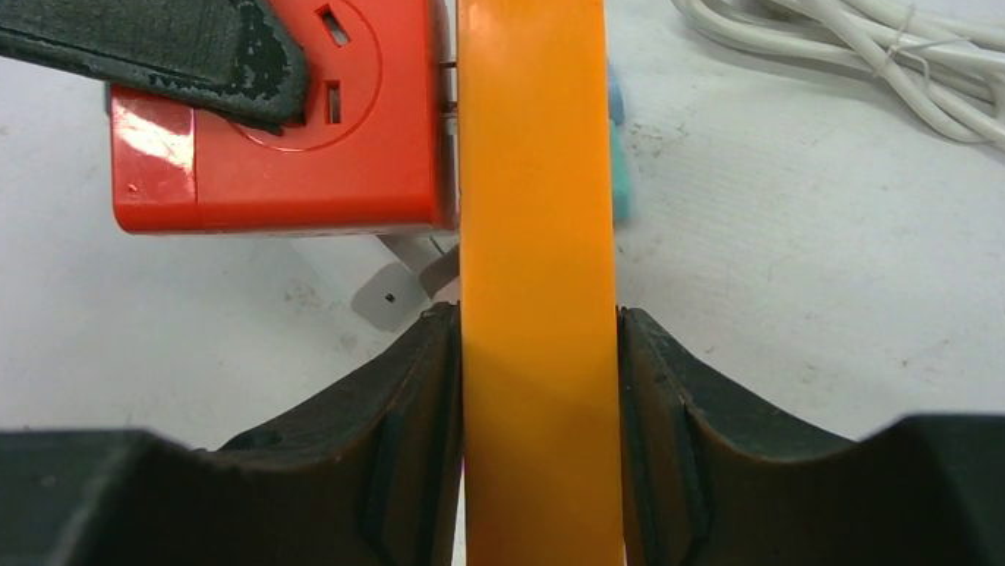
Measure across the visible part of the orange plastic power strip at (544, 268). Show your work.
Physical size ≈ 3.0 cm
Endpoints: (462, 272), (613, 266)
Apparent size = √((613 − 462)² + (272 − 266)²) = 151 px
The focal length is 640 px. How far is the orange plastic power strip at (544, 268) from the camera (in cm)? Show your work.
Distance from the camera = focal length × physical size ÷ apparent size = 640 × 3.0 ÷ 151 = 12.7 cm
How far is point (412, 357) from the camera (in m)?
0.107
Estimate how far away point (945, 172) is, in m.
0.271
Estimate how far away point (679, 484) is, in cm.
7.5
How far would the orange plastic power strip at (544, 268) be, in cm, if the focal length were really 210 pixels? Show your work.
Distance from the camera = focal length × physical size ÷ apparent size = 210 × 3.0 ÷ 151 = 4.2 cm
